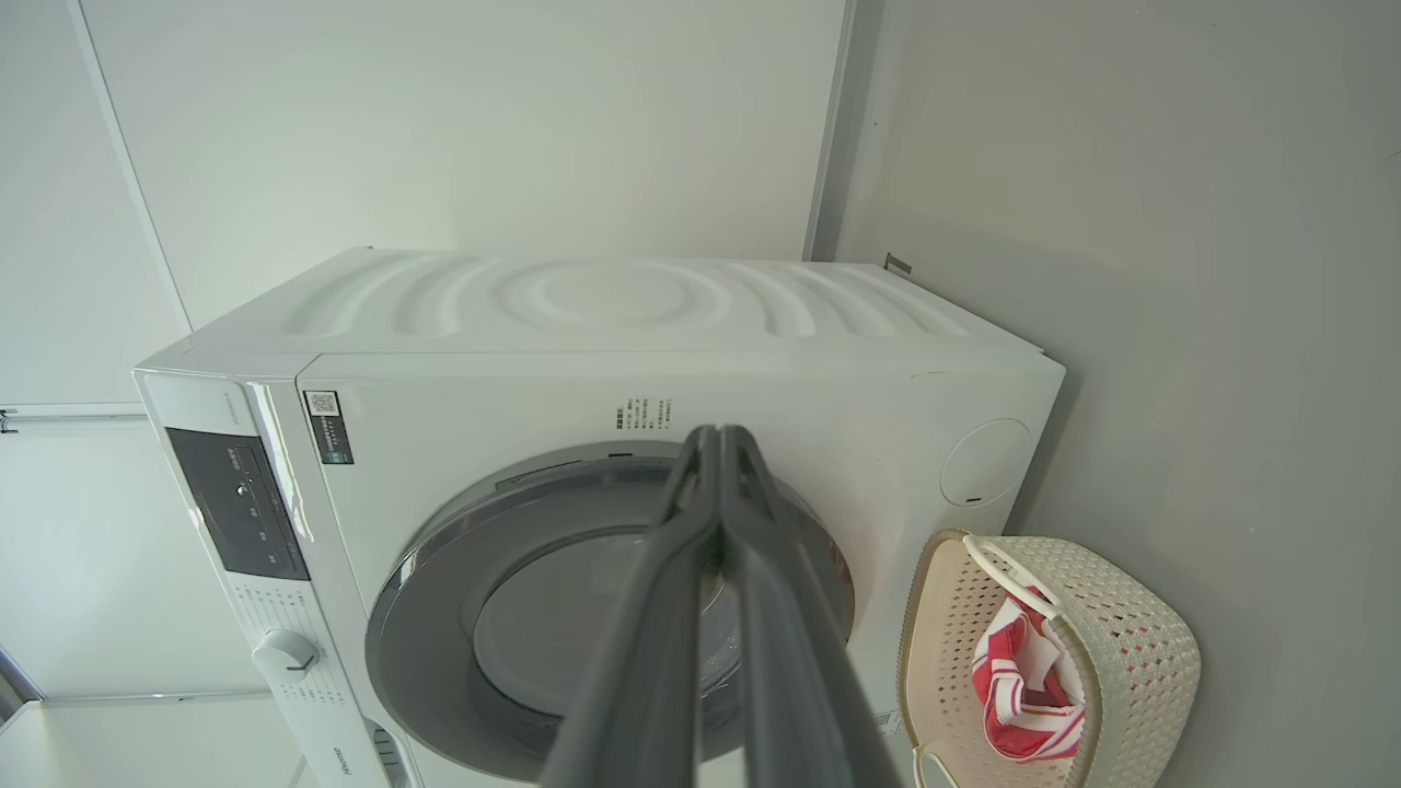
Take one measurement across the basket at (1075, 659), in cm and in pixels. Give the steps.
Actual span ~ 24.8 cm
Endpoints: (900, 659), (1199, 659)
Span in pixels = 1199 - 900 = 299 px
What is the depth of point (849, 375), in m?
0.440
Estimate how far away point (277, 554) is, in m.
0.442
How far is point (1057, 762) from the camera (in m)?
0.434
